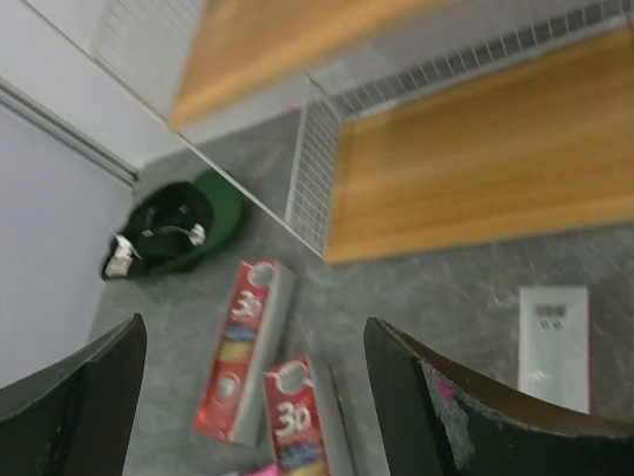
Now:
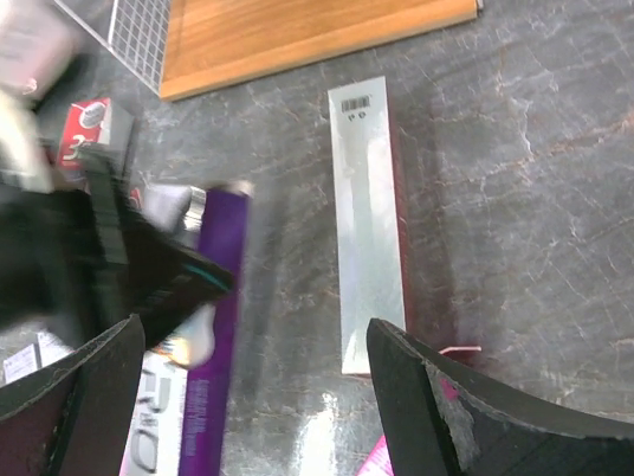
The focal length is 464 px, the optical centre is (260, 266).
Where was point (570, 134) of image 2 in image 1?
out of view
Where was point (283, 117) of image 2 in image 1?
[453, 294]
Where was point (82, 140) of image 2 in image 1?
[250, 296]
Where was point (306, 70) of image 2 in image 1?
[477, 249]
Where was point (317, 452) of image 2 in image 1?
out of view
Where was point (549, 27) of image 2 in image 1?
out of view
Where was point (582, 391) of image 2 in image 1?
out of view
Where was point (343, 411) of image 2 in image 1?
out of view
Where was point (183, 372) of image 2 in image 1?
out of view
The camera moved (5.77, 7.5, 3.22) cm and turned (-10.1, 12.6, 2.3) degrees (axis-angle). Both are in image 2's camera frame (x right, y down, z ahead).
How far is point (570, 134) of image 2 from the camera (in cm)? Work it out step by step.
Same point in image 1: out of view, so can't triangulate
Depth by eye ≈ 30.0 cm
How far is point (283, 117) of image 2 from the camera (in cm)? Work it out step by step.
Same point in image 1: (453, 294)
Lens distortion: small
With the camera's turn undone = (453, 294) rotated by (10.1, -12.6, -2.3) degrees = (342, 207)
Shift in y = 207 − 117 = 90 px
Pixels from centre = 207 − 266 = -59 px
Depth = (focal length × move down − pixels from centre × move ahead) / shift = (464 × 7.5 − (-59) × 3.22) / 90 = (3480 − (-189.98)) / 90 = 3669.98 / 90 = 40.8 cm
